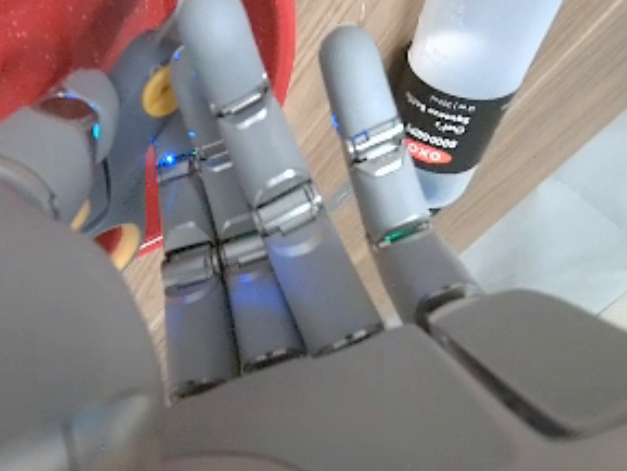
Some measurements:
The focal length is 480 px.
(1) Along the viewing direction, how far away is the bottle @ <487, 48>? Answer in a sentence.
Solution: Its depth is about 260 millimetres.
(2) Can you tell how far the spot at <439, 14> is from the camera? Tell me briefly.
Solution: Roughly 261 millimetres.
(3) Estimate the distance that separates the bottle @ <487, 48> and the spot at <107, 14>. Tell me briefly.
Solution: 181 millimetres or so.
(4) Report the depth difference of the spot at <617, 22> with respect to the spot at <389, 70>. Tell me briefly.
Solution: Estimated 109 millimetres.
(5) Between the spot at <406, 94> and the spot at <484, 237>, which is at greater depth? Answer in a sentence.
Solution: The spot at <484, 237> sits farther back.
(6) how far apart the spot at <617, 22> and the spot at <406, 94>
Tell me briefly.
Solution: Around 220 millimetres.
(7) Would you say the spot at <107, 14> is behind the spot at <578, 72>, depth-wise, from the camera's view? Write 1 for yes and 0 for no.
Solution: 0
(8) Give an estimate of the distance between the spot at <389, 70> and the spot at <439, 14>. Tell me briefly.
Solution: About 55 millimetres apart.
